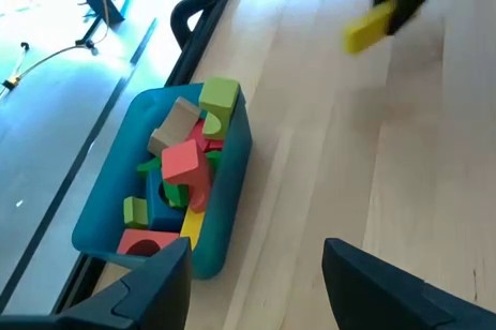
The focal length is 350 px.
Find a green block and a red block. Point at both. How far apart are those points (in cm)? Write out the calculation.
Green block: pixel (134, 204), depth ≈ 34.3 cm
Red block: pixel (184, 160), depth ≈ 26.4 cm
Offset across the image ≈ 6.7 cm
Depth offset = 34.3 − 26.4 = 7.9 cm
Distance = √(offset across the image² + depth offset²) = √(6.7² + 7.9²) = 10.4 cm
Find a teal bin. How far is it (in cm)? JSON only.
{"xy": [99, 229], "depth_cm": 32.2}
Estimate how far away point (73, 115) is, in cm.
217.7
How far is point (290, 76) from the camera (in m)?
0.400
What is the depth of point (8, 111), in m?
2.516
